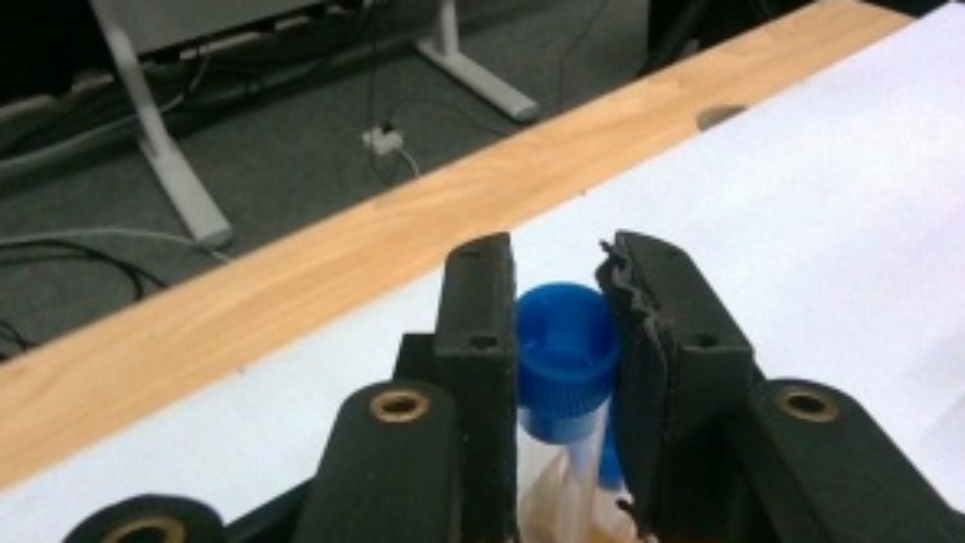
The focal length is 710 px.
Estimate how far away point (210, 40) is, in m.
1.95
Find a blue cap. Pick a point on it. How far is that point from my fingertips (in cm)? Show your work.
Where the fingertips would meet: at (554, 319), depth ≈ 11.4 cm
Blue cap: at (567, 345), depth ≈ 9.6 cm
Ahead = object depth − fingertip depth = 9.6 − 11.4 = -1.8 cm
Right of the fingertips ≈ 0.0 cm
Down from the fingertips ≈ 0.2 cm
Total distance = √(ahead² + right² + down²) = √((-1.8)² + 0.0² + 0.2²) = 1.8 cm
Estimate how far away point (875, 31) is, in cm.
57.3
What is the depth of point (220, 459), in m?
0.28
